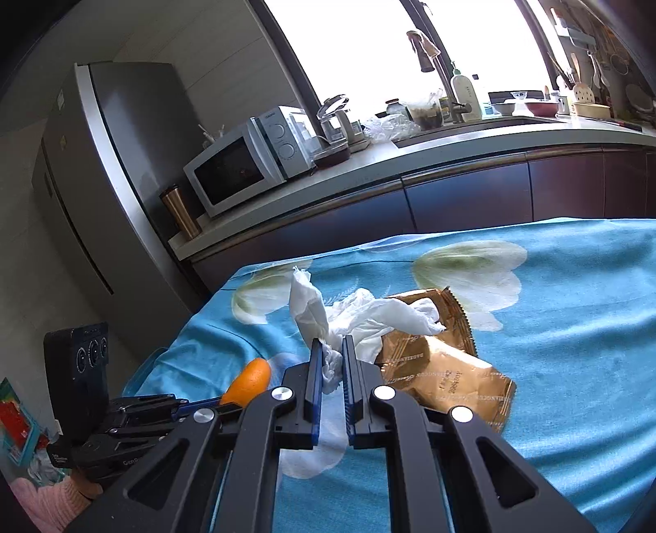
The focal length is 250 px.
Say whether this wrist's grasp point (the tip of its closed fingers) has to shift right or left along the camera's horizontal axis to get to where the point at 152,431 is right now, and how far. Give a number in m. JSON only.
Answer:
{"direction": "left", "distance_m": 0.119}

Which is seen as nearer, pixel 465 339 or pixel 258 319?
pixel 465 339

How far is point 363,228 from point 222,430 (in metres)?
0.581

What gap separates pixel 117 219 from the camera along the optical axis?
0.598 meters

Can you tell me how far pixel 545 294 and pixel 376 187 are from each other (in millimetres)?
448

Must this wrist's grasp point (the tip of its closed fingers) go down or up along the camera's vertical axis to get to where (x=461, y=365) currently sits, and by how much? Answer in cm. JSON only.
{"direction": "down", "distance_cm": 2.1}

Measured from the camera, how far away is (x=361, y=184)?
543mm

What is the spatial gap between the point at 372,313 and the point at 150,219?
86.5cm

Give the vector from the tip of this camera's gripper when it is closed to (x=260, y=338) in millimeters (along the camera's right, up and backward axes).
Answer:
(-87, -31, -168)

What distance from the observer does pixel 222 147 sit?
2.285 ft

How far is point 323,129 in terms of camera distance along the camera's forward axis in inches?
35.87

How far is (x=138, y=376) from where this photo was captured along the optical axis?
470mm

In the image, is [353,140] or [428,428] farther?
[353,140]

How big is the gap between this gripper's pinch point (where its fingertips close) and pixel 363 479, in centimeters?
9.7

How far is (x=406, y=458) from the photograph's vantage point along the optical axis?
0.163 ft

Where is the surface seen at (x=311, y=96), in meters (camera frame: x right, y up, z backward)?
(-0.083, 0.864, -0.928)

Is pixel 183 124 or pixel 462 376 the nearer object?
pixel 462 376

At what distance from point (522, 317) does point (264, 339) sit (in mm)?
276

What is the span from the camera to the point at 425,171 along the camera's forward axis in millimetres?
499

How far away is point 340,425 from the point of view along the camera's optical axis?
0.567 ft

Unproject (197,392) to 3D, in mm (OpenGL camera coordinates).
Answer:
(-164, -135, -260)

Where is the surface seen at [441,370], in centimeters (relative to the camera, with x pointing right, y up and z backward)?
(7.8, -6.0, -15.6)

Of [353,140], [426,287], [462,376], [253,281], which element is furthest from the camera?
[353,140]

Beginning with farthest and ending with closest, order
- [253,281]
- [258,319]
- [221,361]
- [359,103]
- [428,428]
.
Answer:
[359,103], [253,281], [258,319], [221,361], [428,428]

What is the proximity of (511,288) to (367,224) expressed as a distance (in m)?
0.434

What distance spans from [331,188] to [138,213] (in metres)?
0.639

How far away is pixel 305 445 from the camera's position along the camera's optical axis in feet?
0.218
